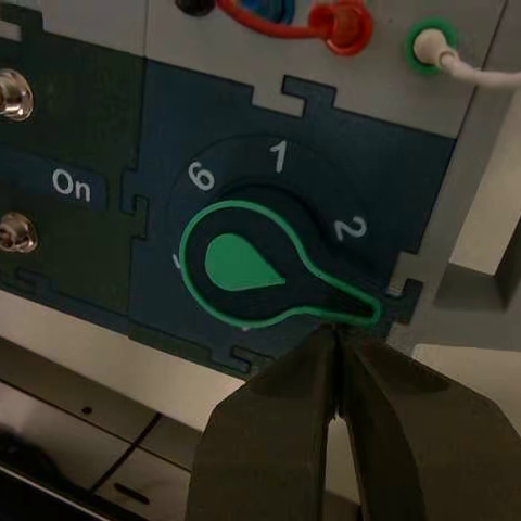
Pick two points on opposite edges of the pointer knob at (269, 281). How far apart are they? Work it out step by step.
Real size: about 4.1 cm
Opposite edges: (221, 320), (321, 240)
Size in the image = sqrt((321 - 221)^2 + (320 - 240)^2) = 128 px
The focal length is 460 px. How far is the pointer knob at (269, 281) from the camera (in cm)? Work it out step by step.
Depth = focal length * real size / size in the image = 460 * 4.1 / 128 = 14.7 cm
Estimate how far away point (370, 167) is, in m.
0.139
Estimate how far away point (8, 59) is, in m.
0.155
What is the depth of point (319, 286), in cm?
13.7
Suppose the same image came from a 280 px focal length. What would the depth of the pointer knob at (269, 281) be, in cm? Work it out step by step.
Depth = focal length * real size / size in the image = 280 * 4.1 / 128 = 9.0 cm
